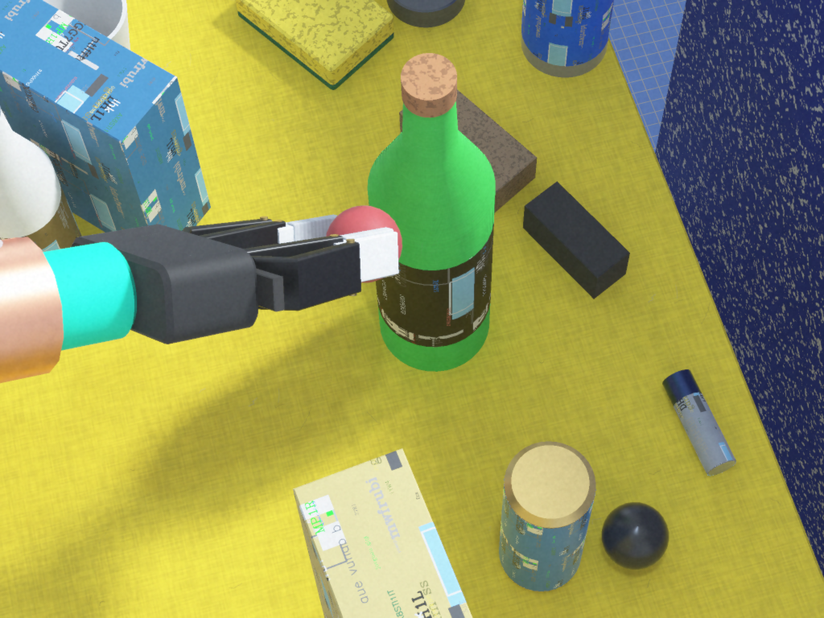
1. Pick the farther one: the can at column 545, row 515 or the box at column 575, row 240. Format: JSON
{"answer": "box"}
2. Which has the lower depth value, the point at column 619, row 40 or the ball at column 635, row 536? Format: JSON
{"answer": "ball at column 635, row 536"}
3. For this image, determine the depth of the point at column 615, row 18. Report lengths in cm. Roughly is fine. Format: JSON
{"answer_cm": 211}
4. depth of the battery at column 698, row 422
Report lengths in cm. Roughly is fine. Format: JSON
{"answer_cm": 112}
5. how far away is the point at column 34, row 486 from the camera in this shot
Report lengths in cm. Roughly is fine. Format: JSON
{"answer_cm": 113}
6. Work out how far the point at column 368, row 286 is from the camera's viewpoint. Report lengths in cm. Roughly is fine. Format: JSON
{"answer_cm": 119}
